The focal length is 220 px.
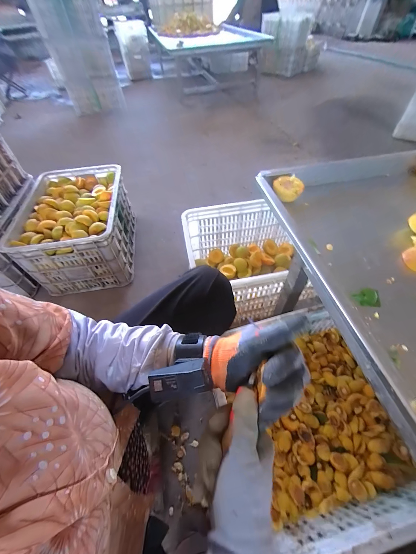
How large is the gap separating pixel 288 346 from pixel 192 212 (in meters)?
0.623

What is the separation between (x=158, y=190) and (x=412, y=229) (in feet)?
5.882

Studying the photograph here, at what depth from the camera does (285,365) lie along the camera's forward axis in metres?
0.222

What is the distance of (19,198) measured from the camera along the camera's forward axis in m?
0.832

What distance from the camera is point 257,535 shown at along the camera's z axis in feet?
0.592

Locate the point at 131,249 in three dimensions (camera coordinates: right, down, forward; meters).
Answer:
(-0.344, -0.124, 0.980)

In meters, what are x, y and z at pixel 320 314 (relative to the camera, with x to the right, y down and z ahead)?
(0.284, 0.095, 0.550)

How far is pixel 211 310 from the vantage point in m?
0.455

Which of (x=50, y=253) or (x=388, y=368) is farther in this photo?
(x=50, y=253)

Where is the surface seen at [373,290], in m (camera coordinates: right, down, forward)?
(0.304, 0.025, 0.401)

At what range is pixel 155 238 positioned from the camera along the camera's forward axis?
3.682 feet

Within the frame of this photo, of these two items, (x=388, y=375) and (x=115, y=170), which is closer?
(x=388, y=375)

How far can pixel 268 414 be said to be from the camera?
0.217 meters

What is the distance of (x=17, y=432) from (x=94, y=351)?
0.413ft

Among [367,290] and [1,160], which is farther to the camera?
[1,160]

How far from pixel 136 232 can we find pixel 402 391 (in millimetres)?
1114

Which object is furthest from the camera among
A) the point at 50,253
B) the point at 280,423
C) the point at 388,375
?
the point at 50,253

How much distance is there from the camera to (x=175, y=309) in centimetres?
43.2

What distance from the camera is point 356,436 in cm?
48.7

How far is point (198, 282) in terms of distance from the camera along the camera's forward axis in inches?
17.10

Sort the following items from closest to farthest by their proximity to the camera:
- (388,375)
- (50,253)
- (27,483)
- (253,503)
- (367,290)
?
(27,483) < (253,503) < (388,375) < (367,290) < (50,253)

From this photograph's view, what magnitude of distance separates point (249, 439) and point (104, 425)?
152 mm

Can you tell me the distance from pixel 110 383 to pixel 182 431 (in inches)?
17.35
